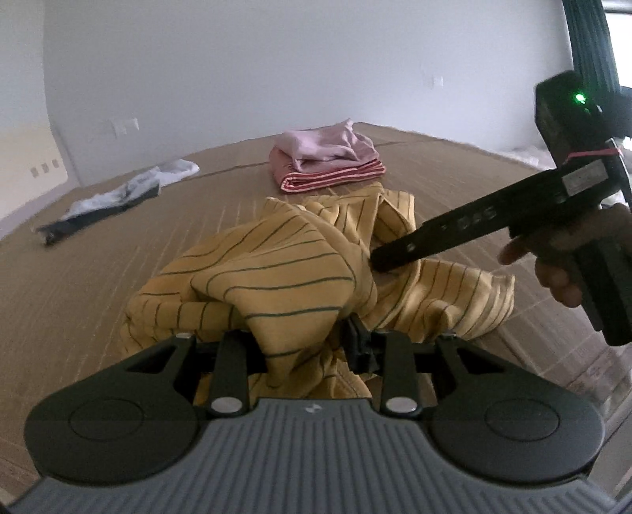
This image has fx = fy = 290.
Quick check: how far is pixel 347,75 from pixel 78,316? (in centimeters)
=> 174.6
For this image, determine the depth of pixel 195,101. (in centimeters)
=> 144.2
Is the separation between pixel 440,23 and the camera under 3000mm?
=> yes
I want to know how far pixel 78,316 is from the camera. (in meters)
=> 0.253
